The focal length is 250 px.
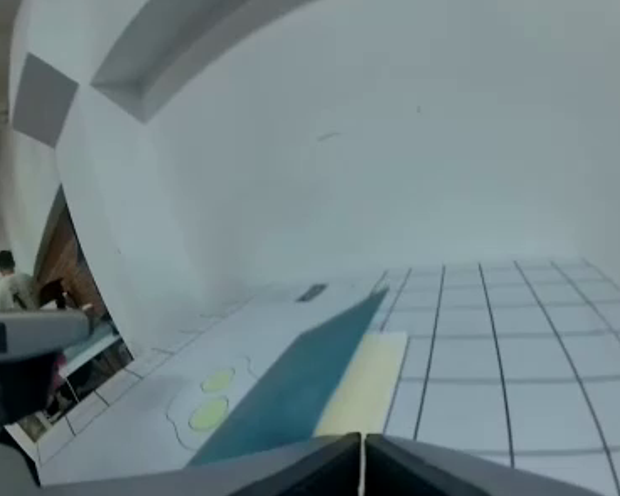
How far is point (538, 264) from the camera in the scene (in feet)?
1.086

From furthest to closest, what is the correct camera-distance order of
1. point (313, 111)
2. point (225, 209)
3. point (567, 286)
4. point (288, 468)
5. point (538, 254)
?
1. point (225, 209)
2. point (313, 111)
3. point (538, 254)
4. point (567, 286)
5. point (288, 468)

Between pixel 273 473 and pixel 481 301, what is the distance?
1.079 feet

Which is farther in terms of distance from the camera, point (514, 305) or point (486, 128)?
point (486, 128)

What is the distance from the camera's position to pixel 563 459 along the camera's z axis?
6.9cm

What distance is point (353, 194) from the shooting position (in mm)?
518

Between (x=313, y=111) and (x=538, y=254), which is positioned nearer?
(x=538, y=254)

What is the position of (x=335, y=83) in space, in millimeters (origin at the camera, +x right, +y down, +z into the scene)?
(37, -323, 476)

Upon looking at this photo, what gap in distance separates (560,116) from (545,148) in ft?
0.213

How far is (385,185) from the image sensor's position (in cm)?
48.1

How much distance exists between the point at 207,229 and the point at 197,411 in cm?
58.4

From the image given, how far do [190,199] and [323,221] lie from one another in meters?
0.432

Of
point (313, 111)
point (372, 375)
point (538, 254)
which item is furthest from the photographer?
point (313, 111)

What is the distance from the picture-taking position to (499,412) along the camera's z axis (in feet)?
0.412

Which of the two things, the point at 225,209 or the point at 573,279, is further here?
the point at 225,209

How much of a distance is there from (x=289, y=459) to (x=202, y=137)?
755 millimetres

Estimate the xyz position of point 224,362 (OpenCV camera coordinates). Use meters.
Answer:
(-0.127, 0.155, 0.336)

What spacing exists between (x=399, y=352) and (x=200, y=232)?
0.699m

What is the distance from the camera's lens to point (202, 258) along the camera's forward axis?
0.805 meters

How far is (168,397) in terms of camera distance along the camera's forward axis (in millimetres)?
284

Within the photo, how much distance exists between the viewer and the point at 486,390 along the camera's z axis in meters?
0.150

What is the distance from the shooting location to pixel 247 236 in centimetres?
68.5

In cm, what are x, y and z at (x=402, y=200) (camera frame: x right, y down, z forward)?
(17.3, -9.5, 47.3)
